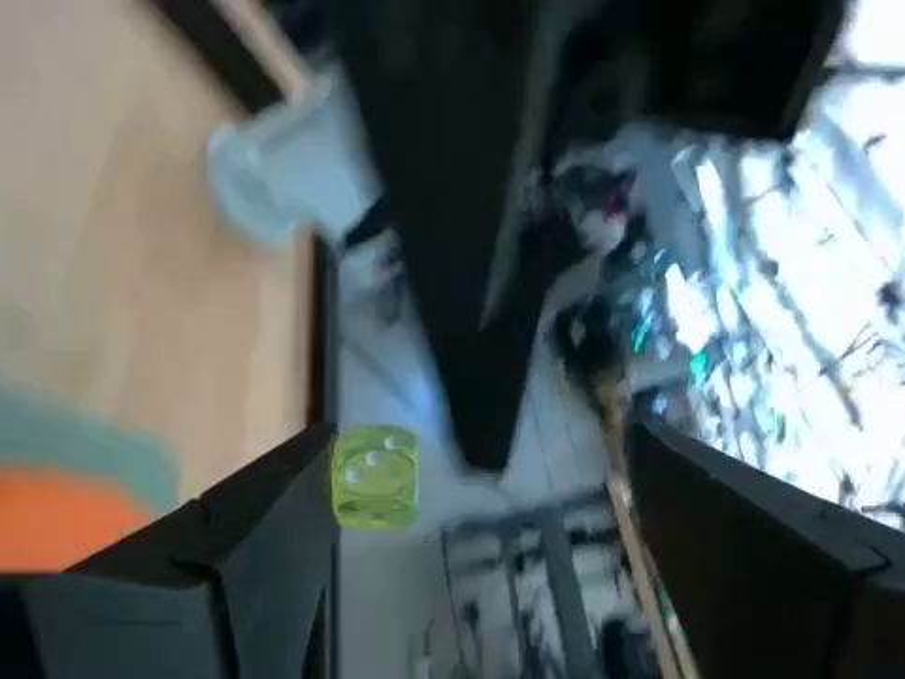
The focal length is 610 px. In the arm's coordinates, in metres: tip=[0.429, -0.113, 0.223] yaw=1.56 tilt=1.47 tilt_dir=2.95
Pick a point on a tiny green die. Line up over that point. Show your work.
Tiny green die: pixel (376, 478)
Going straight down, the gripper lands: left of the picture
Offset right in the picture ≈ -0.014 m (as if seen from straight overhead; perspective puts the point's pixel right of the landing spot)
Offset up in the picture ≈ -0.013 m
Picture right, in the arm's axes = (cos(yaw), sin(yaw)) = (cos(1.56), sin(1.56)) = (0.011, 1.000)
Picture up, in the arm's axes = (-sin(yaw), cos(yaw)) = (-1.000, 0.011)
Move = offset right * picture right + offset up * picture up = -0.014 * (0.011, 1.000) + (-0.013) * (-1.000, 0.011) = (0.013, -0.014) m
Goal = tip + move = (0.429, -0.113) + (0.013, -0.014) = (0.442, -0.127) m
Distance to move = sqrt(0.013^2 + (-0.014)^2) = 0.019 m
Lined up to begin with (within 0.02 m)? 0.019 < 0.02, so yes
